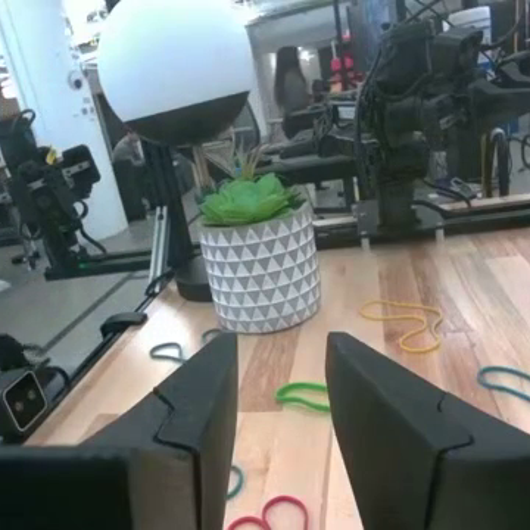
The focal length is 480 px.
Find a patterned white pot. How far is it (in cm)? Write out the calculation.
Location: (259, 255)
Endpoints: (255, 224), (279, 330)
Size in the image = √((279 - 255)² + (330 - 224)²) = 109 px
Actual size ≈ 12.3 cm
Distance = focal length · actual size / size in the image = 480 · 12.3 / 109 = 54.2 cm
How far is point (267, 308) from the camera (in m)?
0.53
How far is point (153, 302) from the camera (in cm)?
69.4
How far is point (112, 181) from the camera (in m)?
3.94
